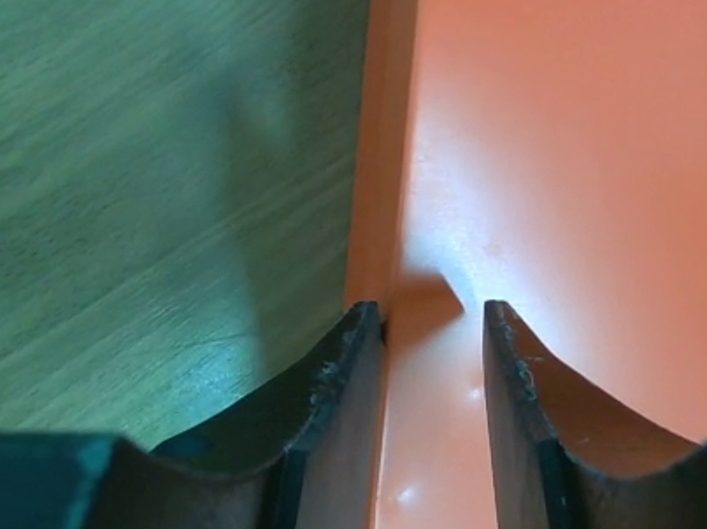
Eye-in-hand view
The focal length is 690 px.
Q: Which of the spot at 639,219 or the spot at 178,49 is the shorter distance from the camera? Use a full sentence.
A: For the spot at 639,219 versus the spot at 178,49, closer to the camera is the spot at 639,219.
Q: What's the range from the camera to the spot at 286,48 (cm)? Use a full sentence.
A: The camera is separated from the spot at 286,48 by 19.6 centimeters.
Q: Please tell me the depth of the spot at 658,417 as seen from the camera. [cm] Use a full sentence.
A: The depth of the spot at 658,417 is 17.0 centimeters.
